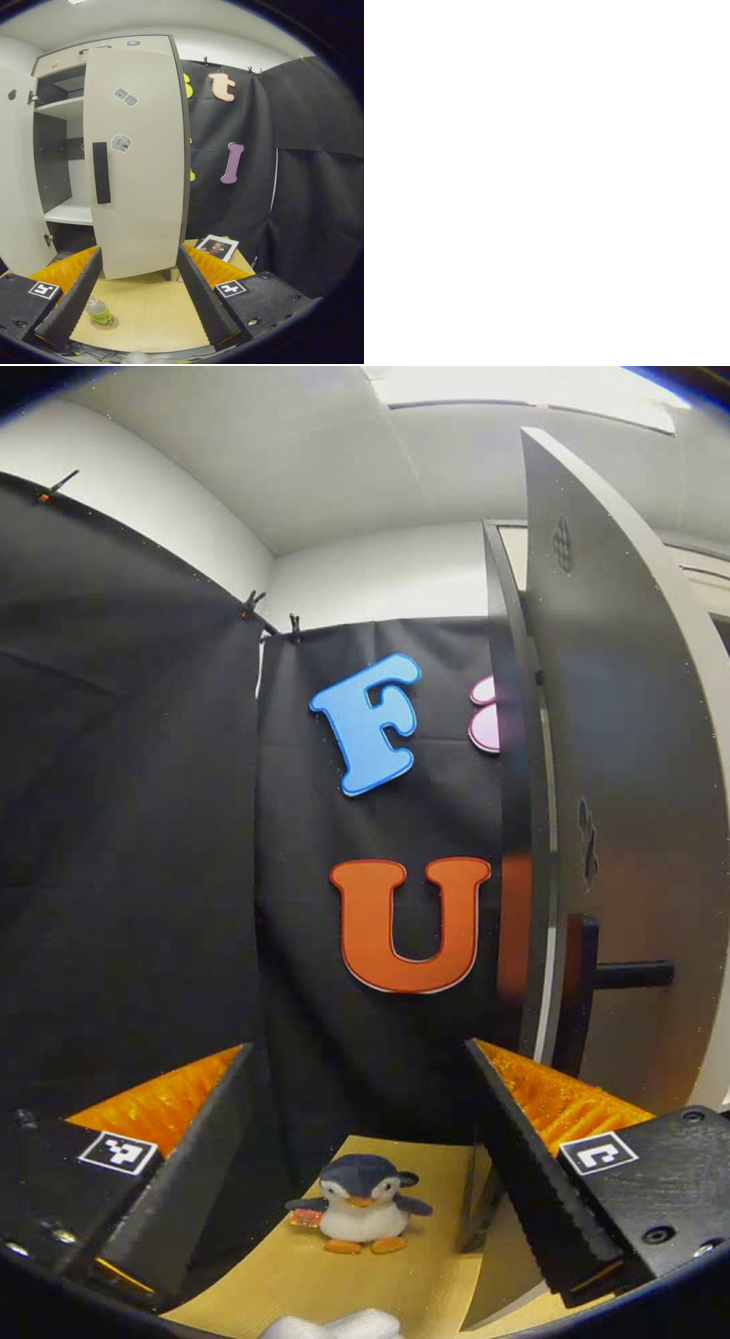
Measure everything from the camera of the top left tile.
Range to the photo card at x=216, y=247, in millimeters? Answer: Around 711 millimeters.
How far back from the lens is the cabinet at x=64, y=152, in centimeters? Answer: Depth: 59.0 centimeters.
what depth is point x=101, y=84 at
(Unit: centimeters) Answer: 30.1 centimeters, roughly.
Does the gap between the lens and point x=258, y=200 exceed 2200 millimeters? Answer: No.
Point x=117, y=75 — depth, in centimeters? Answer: The camera is 31.3 centimeters from point x=117, y=75.
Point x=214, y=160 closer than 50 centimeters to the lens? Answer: No.
